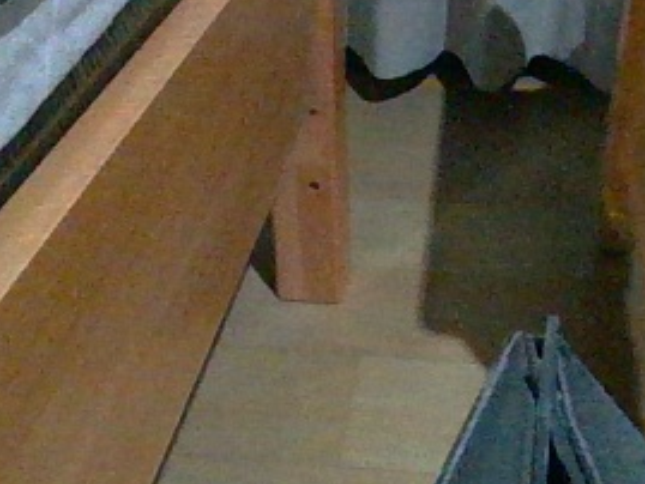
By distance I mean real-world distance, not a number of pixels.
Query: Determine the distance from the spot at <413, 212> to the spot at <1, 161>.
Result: It's about 68.6 centimeters.
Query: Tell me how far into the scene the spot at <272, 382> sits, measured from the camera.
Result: Looks like 79.8 centimeters.
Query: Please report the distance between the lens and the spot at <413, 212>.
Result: Close to 99.3 centimeters.
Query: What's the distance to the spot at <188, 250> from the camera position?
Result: The spot at <188, 250> sits about 45.3 centimeters away.
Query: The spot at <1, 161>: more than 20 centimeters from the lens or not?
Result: yes
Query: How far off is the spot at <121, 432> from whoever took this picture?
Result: Depth: 39.8 centimeters.
